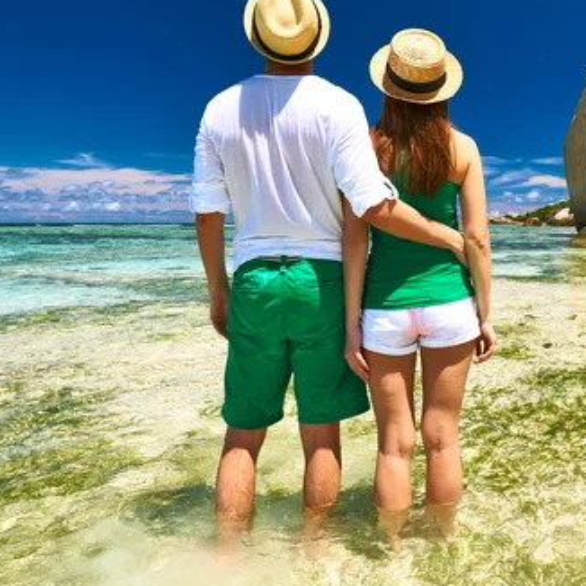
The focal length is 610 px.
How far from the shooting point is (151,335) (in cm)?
848

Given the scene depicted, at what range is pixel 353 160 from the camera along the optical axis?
2676 millimetres

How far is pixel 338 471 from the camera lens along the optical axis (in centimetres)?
318

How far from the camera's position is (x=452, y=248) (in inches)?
117

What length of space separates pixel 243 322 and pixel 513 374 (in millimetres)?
4133

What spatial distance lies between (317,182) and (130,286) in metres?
12.5

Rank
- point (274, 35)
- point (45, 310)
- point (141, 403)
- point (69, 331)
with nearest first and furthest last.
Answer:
1. point (274, 35)
2. point (141, 403)
3. point (69, 331)
4. point (45, 310)

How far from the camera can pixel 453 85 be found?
2897 millimetres

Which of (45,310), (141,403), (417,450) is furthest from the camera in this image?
(45,310)

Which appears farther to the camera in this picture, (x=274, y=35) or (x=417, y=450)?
(x=417, y=450)

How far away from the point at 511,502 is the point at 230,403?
1684mm

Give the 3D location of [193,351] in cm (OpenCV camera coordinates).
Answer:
(-125, 71, 750)

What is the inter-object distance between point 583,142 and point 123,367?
39767 millimetres

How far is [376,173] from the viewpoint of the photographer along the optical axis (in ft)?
8.82

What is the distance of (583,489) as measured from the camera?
3770mm

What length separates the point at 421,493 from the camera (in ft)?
12.2

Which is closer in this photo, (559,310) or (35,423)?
(35,423)

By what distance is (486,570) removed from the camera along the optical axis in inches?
115

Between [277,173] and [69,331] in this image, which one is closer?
[277,173]

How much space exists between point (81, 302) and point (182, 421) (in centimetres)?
744

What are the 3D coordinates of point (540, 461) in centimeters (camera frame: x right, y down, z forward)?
(154, 105, 420)

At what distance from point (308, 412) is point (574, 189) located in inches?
1711

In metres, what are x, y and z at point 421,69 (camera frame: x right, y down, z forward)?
(0.57, -1.02, 2.78)
